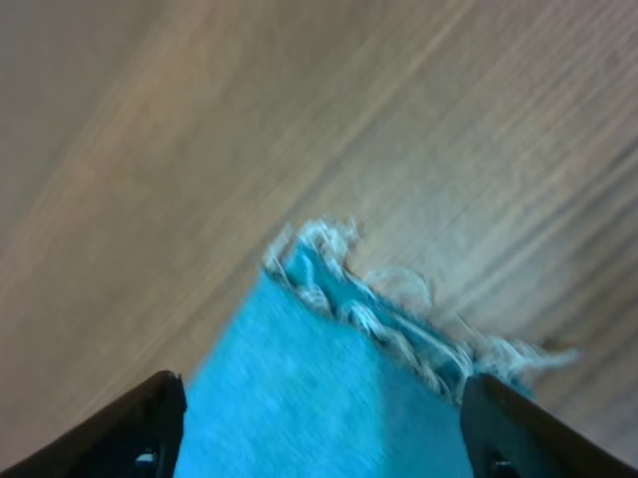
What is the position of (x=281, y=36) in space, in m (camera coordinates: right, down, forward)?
(-0.021, -0.112, 0.238)

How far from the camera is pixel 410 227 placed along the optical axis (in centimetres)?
19.8

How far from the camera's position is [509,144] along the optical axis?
7.20 inches

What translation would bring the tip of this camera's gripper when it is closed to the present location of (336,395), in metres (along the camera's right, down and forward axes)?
(0.008, 0.039, 0.107)

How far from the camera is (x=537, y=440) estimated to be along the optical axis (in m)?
0.063

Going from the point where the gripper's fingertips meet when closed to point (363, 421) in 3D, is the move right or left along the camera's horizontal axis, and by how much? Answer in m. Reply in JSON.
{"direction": "right", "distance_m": 0.020}

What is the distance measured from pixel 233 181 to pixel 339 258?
7.9 cm

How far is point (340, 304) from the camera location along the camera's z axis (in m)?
0.206

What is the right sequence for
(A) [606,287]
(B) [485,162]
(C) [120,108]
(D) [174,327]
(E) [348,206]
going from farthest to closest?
1. (C) [120,108]
2. (D) [174,327]
3. (E) [348,206]
4. (B) [485,162]
5. (A) [606,287]

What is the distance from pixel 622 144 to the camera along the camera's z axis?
166 millimetres

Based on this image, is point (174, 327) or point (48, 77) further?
point (48, 77)

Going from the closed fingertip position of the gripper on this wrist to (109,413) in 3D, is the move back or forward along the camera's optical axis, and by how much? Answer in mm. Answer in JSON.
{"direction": "back", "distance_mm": 24}

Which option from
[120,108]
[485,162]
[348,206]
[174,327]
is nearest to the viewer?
[485,162]

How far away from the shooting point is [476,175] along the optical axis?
0.188 meters

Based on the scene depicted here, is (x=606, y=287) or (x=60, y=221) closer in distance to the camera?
(x=606, y=287)

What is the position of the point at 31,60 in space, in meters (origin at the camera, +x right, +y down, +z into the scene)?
(-0.221, -0.137, 0.329)

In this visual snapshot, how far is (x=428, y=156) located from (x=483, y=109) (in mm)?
30

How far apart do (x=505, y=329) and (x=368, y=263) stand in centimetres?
6.5

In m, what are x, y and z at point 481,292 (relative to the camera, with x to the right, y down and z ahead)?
(0.069, 0.023, 0.182)

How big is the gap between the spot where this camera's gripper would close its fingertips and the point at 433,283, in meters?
0.110

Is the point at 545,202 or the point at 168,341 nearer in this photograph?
the point at 545,202

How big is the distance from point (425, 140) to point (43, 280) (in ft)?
0.905

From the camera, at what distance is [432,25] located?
0.662 ft

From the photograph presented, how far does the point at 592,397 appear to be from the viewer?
0.534 feet

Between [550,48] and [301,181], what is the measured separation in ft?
0.415

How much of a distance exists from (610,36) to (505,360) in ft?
0.452

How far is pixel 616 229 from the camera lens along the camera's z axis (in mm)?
164
